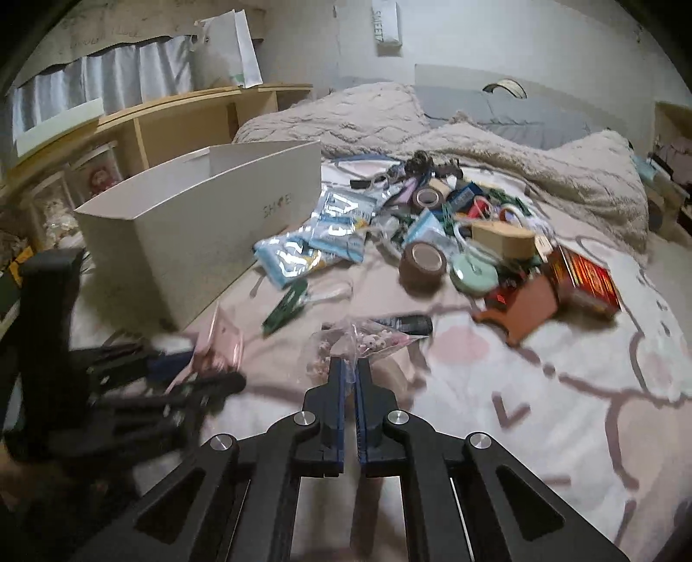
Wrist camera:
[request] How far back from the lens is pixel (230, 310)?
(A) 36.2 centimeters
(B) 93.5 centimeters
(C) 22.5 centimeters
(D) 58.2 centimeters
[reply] C
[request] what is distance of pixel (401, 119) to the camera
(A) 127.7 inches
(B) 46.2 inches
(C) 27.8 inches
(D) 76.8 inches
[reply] C
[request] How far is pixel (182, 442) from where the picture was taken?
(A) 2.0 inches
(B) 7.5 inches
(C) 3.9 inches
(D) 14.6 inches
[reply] C
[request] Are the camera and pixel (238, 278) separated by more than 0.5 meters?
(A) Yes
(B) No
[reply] B
